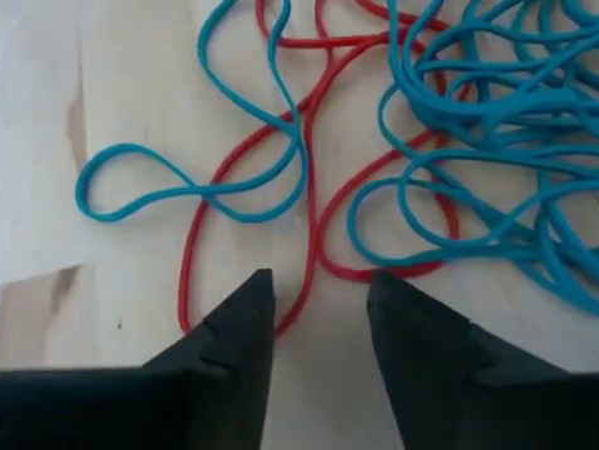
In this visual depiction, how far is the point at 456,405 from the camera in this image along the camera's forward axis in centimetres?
6.5

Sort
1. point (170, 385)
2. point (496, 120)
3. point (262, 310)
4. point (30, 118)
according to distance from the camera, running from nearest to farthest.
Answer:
point (170, 385) → point (262, 310) → point (496, 120) → point (30, 118)

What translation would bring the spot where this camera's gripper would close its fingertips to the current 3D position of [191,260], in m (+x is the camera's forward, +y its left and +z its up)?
(0.001, 0.038, 0.009)

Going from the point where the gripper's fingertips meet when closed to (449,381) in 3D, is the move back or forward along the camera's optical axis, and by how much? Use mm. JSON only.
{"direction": "back", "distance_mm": 43}

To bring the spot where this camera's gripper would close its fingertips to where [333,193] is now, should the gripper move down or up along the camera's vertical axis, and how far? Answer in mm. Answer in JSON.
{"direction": "up", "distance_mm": 27}

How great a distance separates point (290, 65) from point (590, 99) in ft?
0.266

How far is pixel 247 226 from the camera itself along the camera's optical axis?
109mm

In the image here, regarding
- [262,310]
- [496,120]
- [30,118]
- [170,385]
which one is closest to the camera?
[170,385]

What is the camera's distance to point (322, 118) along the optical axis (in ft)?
0.380

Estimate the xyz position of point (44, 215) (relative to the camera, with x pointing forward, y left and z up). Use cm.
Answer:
(12.1, 7.8, 0.3)

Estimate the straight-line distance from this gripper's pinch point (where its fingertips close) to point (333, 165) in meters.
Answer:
0.035

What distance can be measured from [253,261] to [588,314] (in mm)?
82

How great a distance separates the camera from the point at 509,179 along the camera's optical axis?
107mm

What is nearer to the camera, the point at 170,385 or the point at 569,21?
the point at 170,385

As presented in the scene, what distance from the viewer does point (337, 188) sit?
0.359 feet

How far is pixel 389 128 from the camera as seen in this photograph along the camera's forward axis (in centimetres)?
11.3

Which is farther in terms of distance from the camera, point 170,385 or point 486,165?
point 486,165

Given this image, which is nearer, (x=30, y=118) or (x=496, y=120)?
(x=496, y=120)

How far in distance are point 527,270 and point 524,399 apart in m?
0.058

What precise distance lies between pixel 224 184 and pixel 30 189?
64 mm

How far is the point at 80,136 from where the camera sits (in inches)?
5.00

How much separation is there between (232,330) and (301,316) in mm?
34

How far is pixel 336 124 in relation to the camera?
0.115 metres

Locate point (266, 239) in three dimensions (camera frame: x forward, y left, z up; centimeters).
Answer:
(10.8, 0.9, -0.4)

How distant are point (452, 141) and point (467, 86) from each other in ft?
0.055

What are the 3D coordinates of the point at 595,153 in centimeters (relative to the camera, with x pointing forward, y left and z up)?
(10.3, -7.5, 1.8)

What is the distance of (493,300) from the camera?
0.328ft
